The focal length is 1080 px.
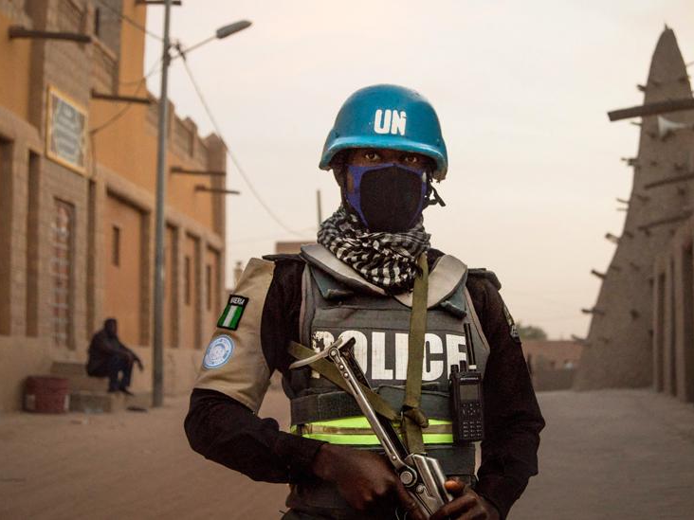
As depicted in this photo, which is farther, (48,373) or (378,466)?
(48,373)

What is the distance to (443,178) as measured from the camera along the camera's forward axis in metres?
2.75

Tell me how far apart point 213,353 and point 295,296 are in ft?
0.73

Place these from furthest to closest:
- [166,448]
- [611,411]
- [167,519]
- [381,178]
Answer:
[611,411]
[166,448]
[167,519]
[381,178]

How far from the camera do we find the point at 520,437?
7.89 ft

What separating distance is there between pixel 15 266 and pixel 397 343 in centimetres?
1496

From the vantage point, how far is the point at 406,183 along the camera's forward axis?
99.9 inches

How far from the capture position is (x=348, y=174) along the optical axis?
2594 mm

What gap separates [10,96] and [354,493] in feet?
50.9

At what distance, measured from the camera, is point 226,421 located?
223 cm

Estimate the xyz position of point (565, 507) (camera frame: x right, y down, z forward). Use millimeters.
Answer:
(1490, 1688, 7386)

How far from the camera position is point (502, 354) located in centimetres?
247

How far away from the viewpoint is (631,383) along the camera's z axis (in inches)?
999

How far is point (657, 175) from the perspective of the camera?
27.2m

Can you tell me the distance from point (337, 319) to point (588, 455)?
27.9 ft

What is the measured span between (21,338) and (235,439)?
592 inches

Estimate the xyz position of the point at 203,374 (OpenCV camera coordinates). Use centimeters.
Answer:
(-31, 24, 231)

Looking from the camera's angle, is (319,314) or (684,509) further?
(684,509)

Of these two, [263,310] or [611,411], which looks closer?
[263,310]

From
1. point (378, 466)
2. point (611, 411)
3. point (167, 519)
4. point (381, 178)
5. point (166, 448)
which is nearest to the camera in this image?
point (378, 466)

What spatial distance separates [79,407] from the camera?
17104 millimetres

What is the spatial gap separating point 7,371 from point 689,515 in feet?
37.8

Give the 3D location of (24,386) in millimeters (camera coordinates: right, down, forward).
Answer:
(-4903, 1930, 16499)
